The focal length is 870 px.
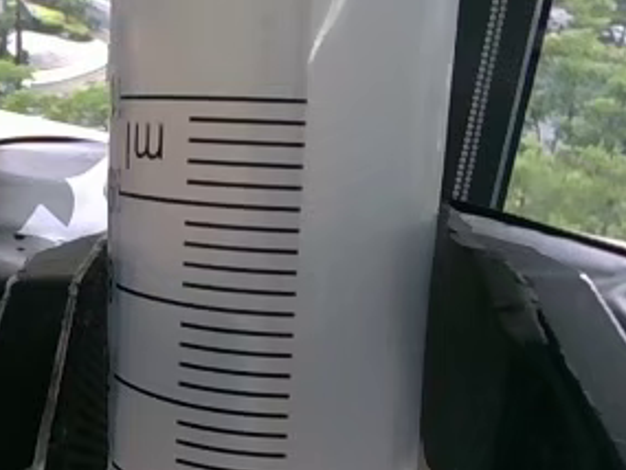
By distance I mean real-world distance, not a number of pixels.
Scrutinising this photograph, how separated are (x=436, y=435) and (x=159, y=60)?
4.6 centimetres

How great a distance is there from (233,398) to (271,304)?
10 millimetres

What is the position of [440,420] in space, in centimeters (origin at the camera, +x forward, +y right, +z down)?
(8.9, 1.2, 1.8)

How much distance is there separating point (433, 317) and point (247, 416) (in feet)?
0.07

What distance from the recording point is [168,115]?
0.08 meters

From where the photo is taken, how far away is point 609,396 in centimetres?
6.9

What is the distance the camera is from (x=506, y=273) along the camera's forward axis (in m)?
0.08

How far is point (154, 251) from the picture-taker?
0.283 feet

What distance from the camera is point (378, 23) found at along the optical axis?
84mm

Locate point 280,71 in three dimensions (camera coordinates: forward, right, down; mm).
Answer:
(82, -3, -15)

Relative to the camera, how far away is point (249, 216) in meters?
0.08

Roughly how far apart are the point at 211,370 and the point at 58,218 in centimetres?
33.0

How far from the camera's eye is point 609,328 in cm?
7.7

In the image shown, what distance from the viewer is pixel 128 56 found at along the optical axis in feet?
0.28

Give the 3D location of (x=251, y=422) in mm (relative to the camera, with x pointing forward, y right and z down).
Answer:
(87, -6, 19)

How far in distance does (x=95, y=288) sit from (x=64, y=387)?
19mm

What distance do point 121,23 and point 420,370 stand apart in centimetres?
4.8

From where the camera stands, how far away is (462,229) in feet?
0.31
